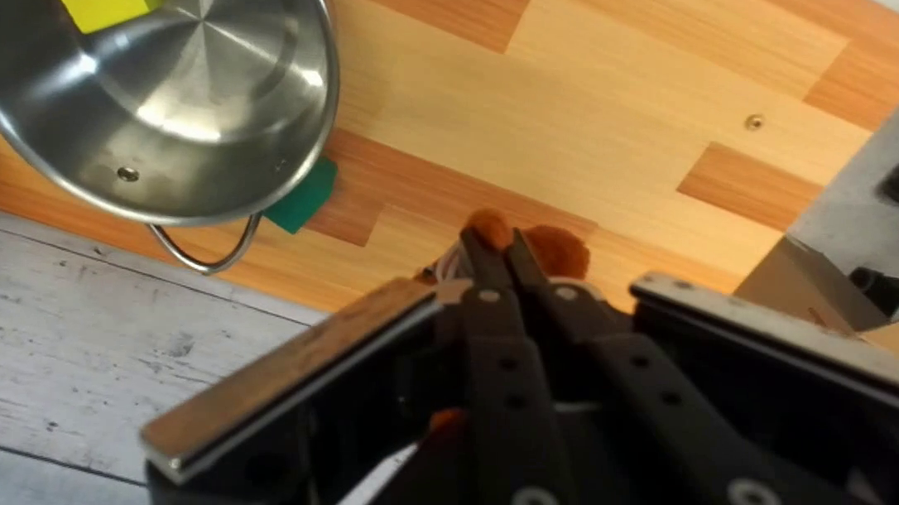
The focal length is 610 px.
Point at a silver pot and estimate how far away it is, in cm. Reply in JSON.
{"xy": [166, 110], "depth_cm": 27.3}
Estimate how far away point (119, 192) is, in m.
0.244
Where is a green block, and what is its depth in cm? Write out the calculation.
Location: (291, 212)
Opposite edges: (278, 224), (336, 166)
Size in the image = √((336 - 278)² + (224 - 166)²) = 82 px
True size ≈ 4.0 cm
Depth = focal length × true size / size in the image = 610 × 4.0 / 82 = 29.8 cm
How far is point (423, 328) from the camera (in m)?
0.112
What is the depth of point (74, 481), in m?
0.230
